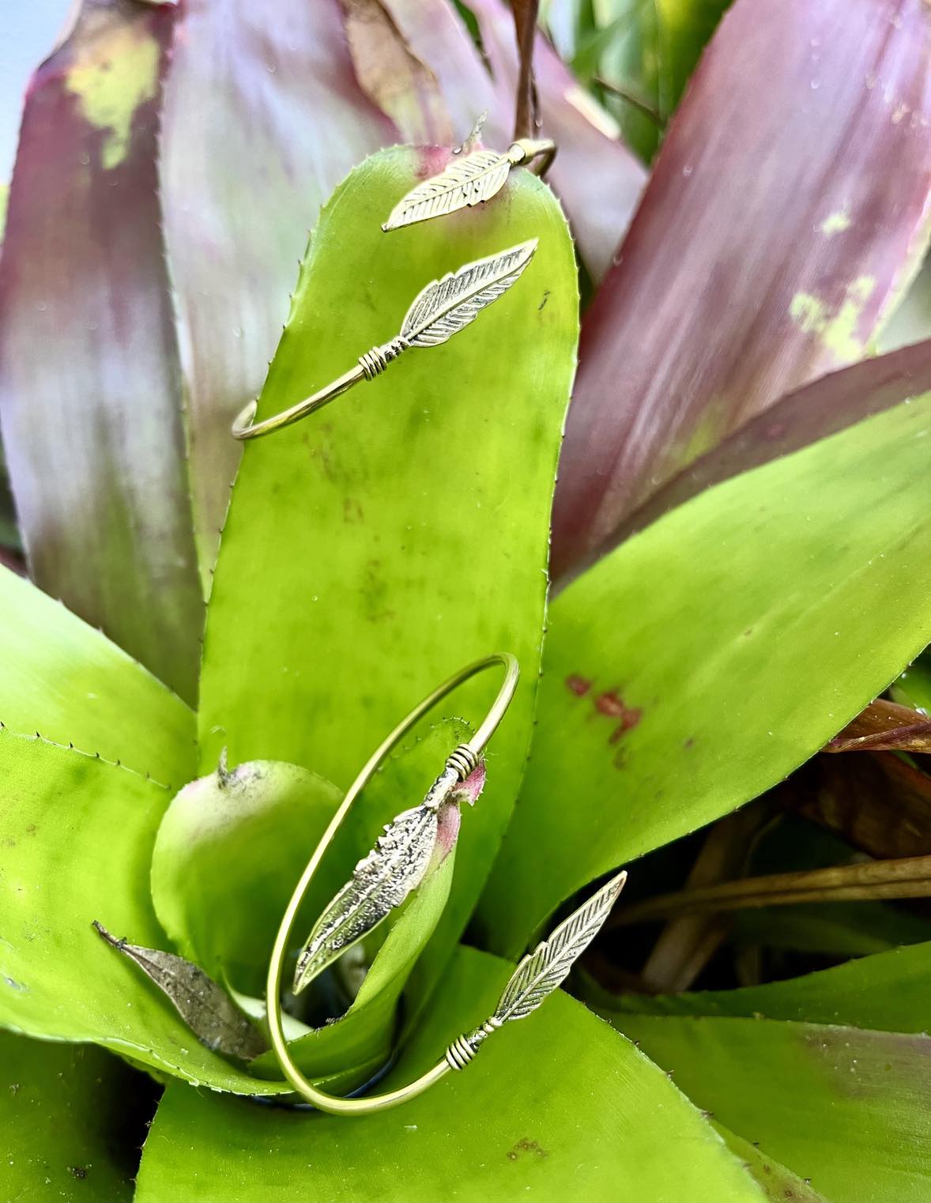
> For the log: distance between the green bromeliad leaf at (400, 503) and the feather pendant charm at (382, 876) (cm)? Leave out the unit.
6.6
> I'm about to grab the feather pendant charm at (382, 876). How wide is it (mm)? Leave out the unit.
8
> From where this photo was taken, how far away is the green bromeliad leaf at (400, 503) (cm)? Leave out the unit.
22.1
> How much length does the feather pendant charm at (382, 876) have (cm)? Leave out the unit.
3.8
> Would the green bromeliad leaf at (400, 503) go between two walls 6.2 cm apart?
yes
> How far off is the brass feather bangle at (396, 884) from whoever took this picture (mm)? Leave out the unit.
180
